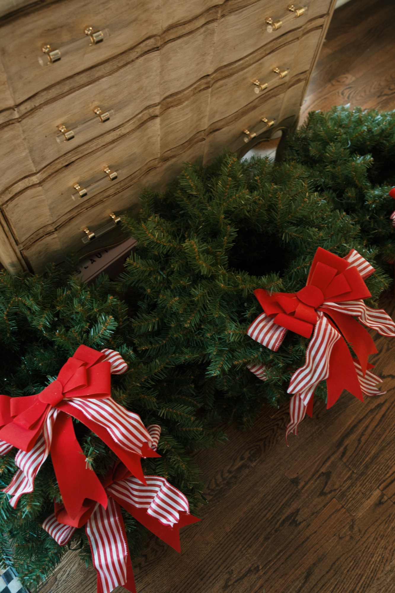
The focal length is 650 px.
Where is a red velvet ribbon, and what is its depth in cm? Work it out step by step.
Pixel: (314, 300)
Endpoints: (315, 253), (361, 399)
Span in the image = √((361 - 315)² + (399 - 253)²) = 153 px
Physical span ≈ 30.6 cm
Depth = focal length · physical span / span in the image = 650 · 30.6 / 153 = 130.0 cm
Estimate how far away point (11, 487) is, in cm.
113.5
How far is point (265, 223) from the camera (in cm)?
141.5
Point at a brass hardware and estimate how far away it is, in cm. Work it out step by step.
Pixel: (285, 18)
Endpoints: (266, 28), (305, 6)
Span in the image = √((305 - 266)² + (28 - 6)²) = 45 px
Physical span ≈ 10.0 cm
Depth = focal length · physical span / span in the image = 650 · 10.0 / 45 = 144.4 cm
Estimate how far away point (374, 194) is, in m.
1.59
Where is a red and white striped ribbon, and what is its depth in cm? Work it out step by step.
Pixel: (31, 462)
Endpoints: (10, 504), (57, 410)
Span in the image = √((57 - 10)² + (504 - 410)²) = 105 px
Physical span ≈ 18.3 cm
Depth = focal length · physical span / span in the image = 650 · 18.3 / 105 = 113.3 cm
